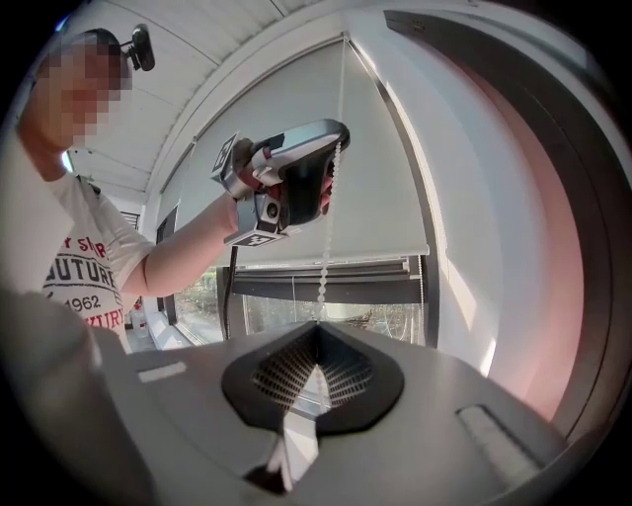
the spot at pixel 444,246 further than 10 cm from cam Yes
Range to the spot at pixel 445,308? I'd estimate 27.2 cm.
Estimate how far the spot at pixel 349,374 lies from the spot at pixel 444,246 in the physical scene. Somewhere around 34.4 cm.
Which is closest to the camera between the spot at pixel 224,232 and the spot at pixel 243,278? Should be the spot at pixel 224,232.
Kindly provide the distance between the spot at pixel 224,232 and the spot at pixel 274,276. Somewhere around 39.8 cm.
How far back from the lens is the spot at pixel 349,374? Its depth is about 7.1 cm.
